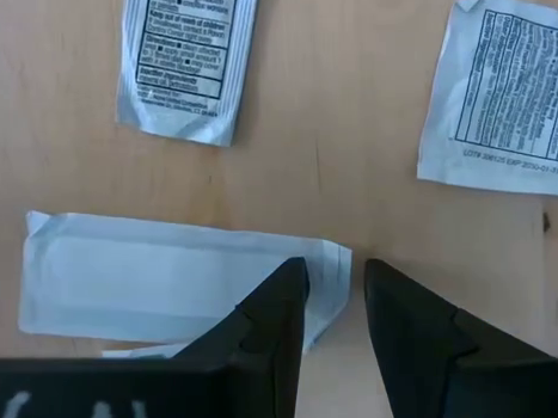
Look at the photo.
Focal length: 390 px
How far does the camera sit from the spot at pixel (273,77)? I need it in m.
0.089 m.
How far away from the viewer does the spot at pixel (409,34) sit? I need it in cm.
8.6 cm.
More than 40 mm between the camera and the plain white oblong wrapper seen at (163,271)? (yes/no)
Yes.
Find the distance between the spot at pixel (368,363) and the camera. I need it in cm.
10.1 cm.
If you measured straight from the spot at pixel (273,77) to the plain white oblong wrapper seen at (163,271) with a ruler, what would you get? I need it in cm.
5.5 cm.
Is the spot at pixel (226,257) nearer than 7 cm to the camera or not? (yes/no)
No.
